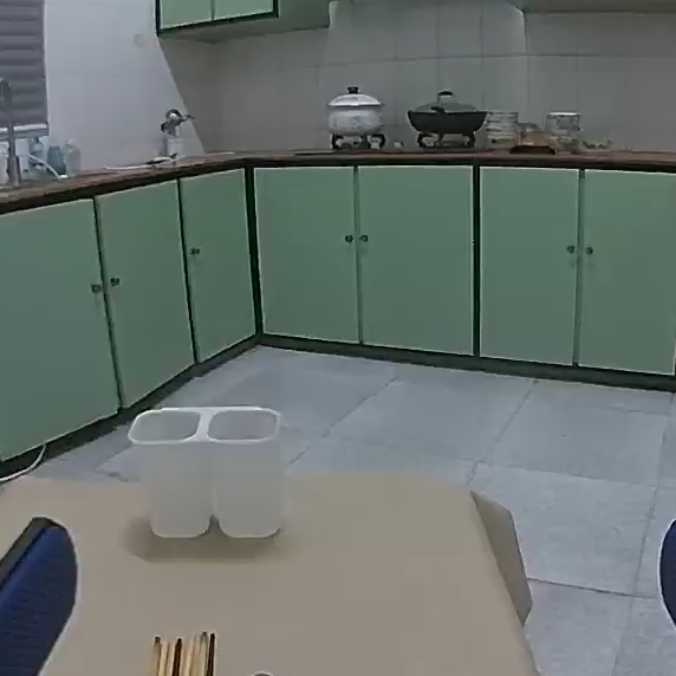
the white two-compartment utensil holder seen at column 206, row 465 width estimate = 14.8 cm.
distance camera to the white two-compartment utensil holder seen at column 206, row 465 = 70.3 cm.
